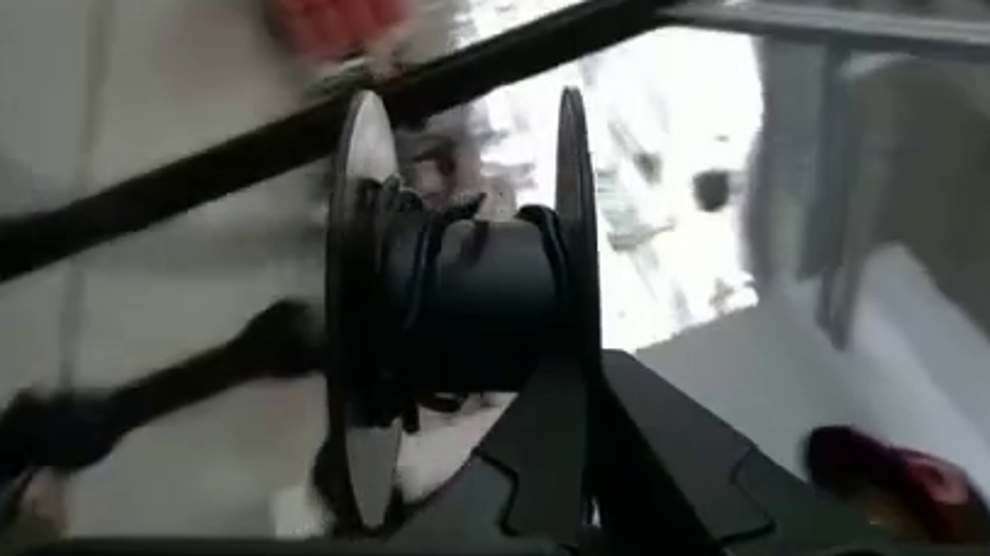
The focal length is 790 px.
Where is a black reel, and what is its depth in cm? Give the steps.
Pixel: (459, 291)
Opposite edges: (327, 304), (598, 314)
Apparent span = √((598 − 327)² + (314 − 304)²) = 271 px
Actual span ≈ 3.8 cm
Distance = focal length × actual span / apparent span = 790 × 3.8 / 271 = 11.1 cm
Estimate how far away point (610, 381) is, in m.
0.091
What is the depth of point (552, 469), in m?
0.070
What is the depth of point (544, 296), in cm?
11.7
